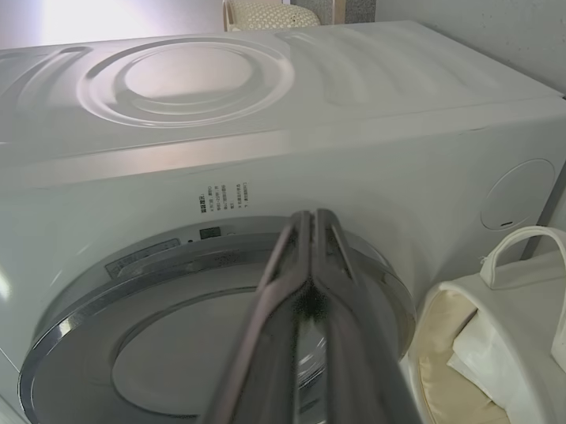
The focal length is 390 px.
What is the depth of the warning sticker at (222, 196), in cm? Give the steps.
Actual span ≈ 4.4 cm
Edge pixels: (197, 200), (249, 193)
Span in pixels = sqrt((249 - 197)^2 + (200 - 193)^2) = 52 px
Depth = focal length * actual span / span in pixels = 390 * 4.4 / 52 = 33.0 cm
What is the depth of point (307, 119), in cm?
38.6
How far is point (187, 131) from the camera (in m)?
0.362
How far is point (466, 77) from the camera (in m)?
0.484
